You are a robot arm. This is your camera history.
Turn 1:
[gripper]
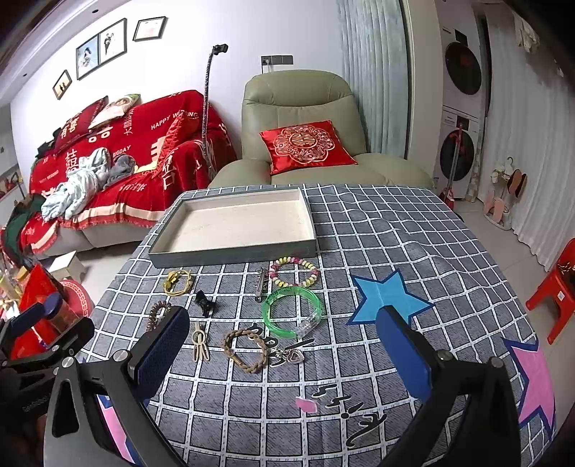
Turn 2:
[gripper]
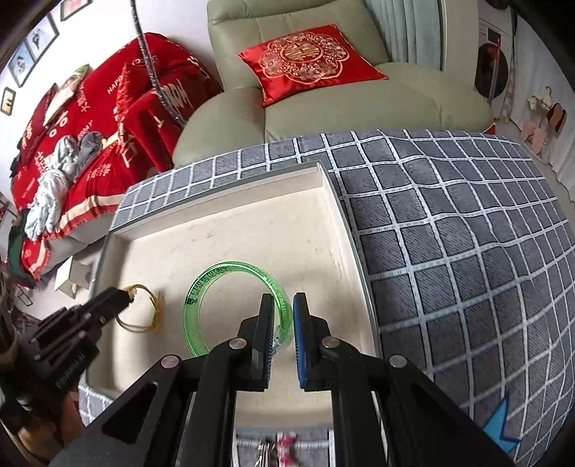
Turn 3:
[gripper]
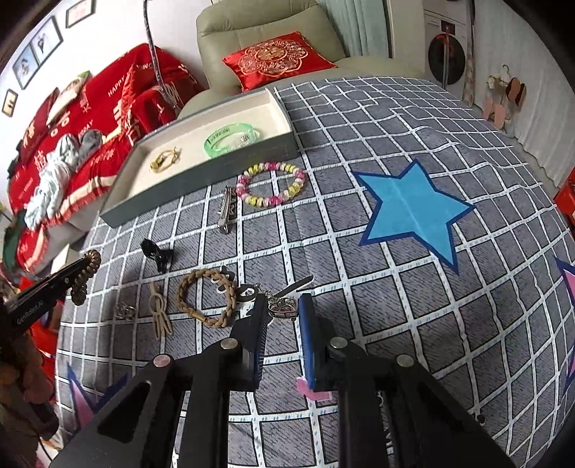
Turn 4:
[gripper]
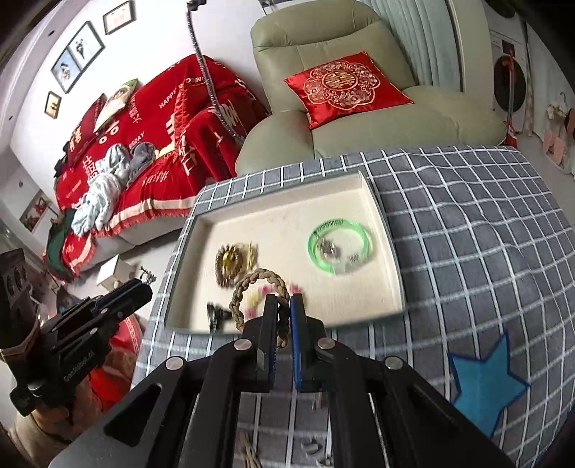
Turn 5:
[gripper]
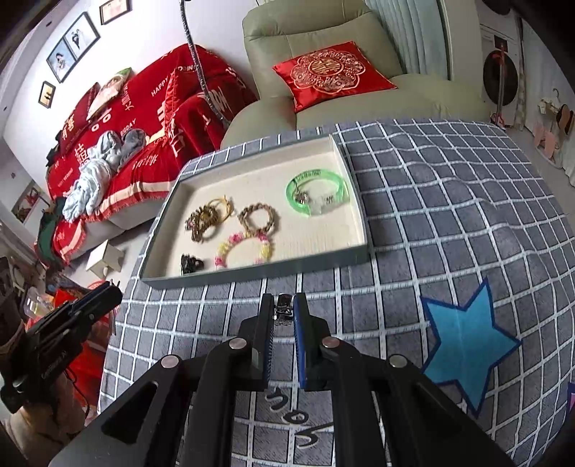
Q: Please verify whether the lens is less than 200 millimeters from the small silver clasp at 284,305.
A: Yes
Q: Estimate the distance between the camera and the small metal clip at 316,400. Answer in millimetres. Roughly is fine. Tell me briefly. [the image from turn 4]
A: Approximately 180 millimeters.
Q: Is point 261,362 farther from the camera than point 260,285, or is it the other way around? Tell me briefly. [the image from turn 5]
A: Point 260,285, by depth.
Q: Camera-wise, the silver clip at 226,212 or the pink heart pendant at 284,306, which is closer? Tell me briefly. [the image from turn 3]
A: The pink heart pendant, it seems.
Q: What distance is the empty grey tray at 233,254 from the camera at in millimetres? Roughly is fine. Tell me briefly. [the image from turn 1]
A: It's about 344 millimeters away.
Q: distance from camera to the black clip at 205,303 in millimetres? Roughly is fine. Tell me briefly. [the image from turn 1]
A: That's 283 millimeters.
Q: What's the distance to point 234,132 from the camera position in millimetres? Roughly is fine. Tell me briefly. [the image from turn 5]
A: The camera is 665 millimeters from point 234,132.
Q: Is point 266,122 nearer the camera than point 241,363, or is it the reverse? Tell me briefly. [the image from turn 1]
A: Looks like point 241,363.
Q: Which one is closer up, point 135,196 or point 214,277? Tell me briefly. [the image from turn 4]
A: Closer: point 214,277
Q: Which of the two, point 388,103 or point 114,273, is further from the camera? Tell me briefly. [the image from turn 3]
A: The farther one is point 388,103.
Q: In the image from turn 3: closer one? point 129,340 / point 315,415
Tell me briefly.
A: Point 315,415 is closer.
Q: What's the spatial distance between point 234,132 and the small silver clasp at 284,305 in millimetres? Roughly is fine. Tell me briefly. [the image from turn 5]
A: About 700 millimeters, straight-line.
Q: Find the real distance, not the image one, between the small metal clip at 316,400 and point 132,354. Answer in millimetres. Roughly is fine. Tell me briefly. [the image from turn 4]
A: approx 614 millimeters
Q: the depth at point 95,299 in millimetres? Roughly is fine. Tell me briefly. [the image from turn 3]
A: About 206 millimeters.
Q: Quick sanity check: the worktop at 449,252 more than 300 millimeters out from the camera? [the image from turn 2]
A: No
